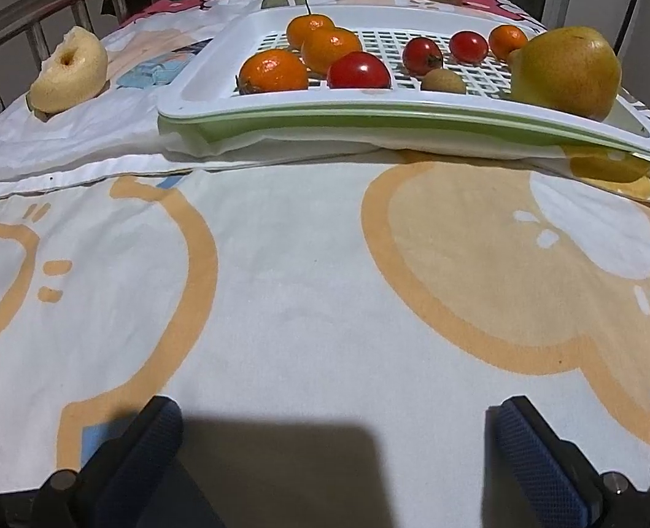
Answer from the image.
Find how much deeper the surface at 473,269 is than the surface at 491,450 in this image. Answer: 46 mm.
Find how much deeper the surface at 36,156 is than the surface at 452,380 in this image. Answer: 82 mm.
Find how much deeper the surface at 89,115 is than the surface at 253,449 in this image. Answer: 134 mm.
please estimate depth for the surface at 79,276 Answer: 146 mm.
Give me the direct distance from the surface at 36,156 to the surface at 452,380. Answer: 279 mm.
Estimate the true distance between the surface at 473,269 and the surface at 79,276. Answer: 172 mm.
